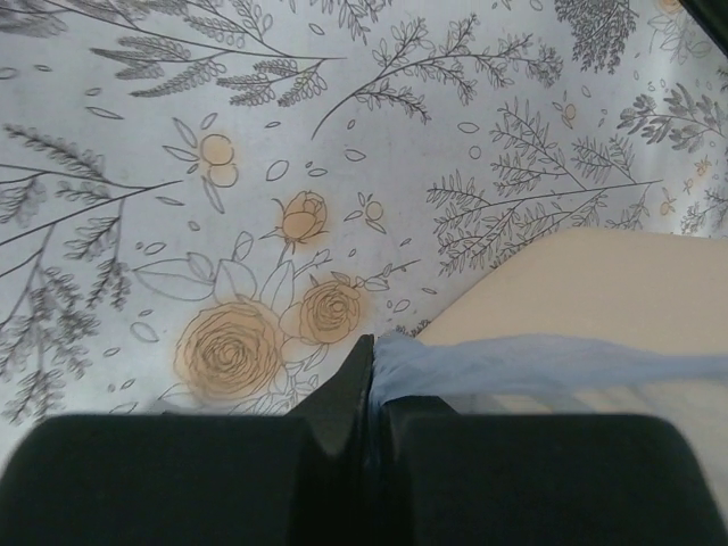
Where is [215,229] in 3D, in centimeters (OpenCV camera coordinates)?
(-5.0, -1.5, 16.9)

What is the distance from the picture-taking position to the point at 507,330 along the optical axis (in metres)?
0.18

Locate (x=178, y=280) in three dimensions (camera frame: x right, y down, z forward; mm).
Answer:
(-62, 3, 166)

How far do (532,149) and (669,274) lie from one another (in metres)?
0.09

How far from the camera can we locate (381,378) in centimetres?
10.5

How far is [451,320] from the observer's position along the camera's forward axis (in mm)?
215

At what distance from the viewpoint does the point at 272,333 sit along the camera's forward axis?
18.7 cm

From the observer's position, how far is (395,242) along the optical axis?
204mm

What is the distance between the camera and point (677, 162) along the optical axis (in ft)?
0.94

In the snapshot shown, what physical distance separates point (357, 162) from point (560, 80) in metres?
0.11

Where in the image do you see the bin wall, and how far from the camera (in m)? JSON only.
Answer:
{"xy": [673, 286], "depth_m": 0.165}

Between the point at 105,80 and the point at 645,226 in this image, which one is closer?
the point at 105,80

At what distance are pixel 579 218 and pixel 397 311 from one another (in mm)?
117

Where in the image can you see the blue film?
[582,362]

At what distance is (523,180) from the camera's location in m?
0.23

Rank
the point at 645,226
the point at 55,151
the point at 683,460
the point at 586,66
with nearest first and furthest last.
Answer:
1. the point at 683,460
2. the point at 55,151
3. the point at 586,66
4. the point at 645,226

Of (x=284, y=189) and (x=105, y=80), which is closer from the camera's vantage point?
(x=105, y=80)

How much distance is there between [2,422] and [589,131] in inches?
10.64

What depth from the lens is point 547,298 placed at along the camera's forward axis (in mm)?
189
